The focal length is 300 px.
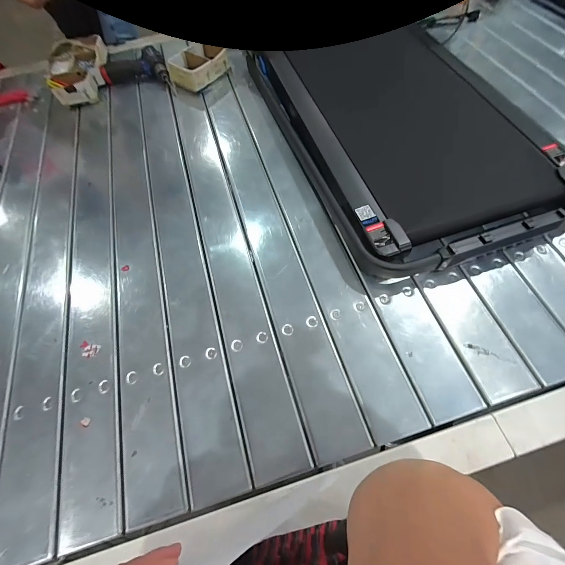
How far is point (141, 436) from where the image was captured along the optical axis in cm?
50.2

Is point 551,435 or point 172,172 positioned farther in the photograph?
point 172,172

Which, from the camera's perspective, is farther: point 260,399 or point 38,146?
point 38,146

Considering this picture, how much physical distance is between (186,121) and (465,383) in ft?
3.323

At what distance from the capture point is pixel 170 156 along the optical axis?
2.800ft

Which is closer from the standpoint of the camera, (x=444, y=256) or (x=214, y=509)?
(x=214, y=509)

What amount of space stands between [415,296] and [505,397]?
0.218 meters

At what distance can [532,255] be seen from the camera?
0.620 meters

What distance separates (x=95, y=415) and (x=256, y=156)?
708 mm

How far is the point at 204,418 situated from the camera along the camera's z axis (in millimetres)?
508

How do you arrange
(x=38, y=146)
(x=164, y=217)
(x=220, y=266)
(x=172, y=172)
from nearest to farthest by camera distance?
(x=220, y=266) → (x=164, y=217) → (x=172, y=172) → (x=38, y=146)

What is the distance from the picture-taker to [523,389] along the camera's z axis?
0.500 m

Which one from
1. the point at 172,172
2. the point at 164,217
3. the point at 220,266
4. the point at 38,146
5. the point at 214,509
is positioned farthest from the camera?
the point at 38,146

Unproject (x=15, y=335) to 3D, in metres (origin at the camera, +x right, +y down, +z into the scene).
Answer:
(-0.554, 0.110, 0.615)

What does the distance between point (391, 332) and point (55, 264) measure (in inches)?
31.86

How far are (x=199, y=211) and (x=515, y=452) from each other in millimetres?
765

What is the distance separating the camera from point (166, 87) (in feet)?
3.368

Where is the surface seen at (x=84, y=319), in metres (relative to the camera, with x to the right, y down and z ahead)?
(-0.411, 0.077, 0.615)

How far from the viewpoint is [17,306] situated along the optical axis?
65.5 centimetres

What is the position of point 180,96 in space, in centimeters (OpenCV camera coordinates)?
(-34.3, -63.0, 100.1)

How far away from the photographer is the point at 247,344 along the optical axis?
0.564 meters

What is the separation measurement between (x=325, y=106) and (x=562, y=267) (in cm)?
65.7

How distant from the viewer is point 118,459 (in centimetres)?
48.8
